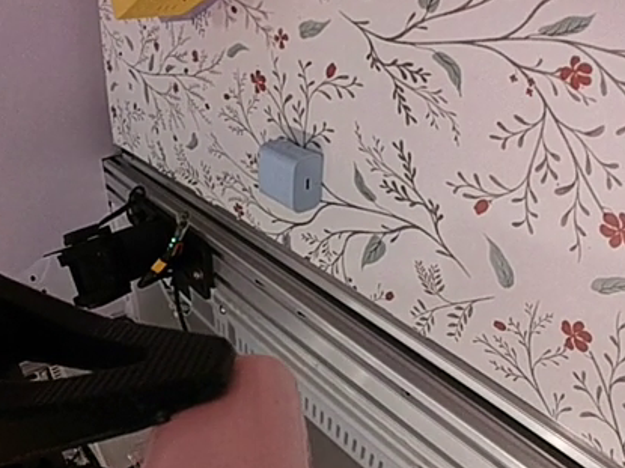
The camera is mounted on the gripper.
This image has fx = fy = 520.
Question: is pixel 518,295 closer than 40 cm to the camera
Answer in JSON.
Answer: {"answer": true}

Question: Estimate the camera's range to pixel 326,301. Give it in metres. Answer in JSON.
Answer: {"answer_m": 0.420}

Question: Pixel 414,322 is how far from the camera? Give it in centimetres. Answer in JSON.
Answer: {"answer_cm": 33.7}

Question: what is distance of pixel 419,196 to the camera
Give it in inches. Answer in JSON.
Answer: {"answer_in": 12.0}

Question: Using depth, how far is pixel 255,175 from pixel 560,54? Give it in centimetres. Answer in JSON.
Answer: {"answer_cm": 27.6}

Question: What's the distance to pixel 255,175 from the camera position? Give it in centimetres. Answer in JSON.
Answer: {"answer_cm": 43.1}

